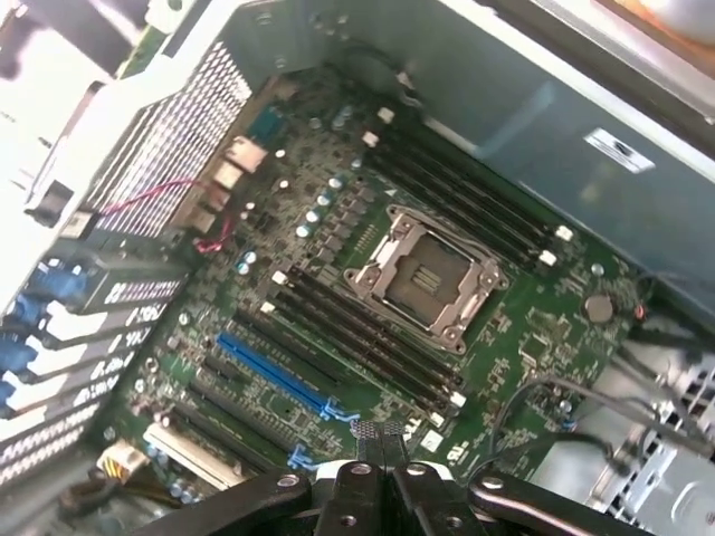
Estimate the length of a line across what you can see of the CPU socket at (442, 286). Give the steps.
Real size ≈ 8.4 cm
Opposite edges: (378, 248), (479, 308)
Size in the image = √((479 − 378)² + (308 − 248)²) = 117 px
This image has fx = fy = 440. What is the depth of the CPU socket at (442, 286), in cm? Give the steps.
Depth = focal length × real size / size in the image = 440 × 8.4 / 117 = 31.6 cm
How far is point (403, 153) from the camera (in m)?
0.317
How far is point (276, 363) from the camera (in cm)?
31.8
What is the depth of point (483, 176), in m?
0.316
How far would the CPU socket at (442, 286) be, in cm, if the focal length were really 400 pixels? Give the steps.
Depth = focal length × real size / size in the image = 400 × 8.4 / 117 = 28.7 cm
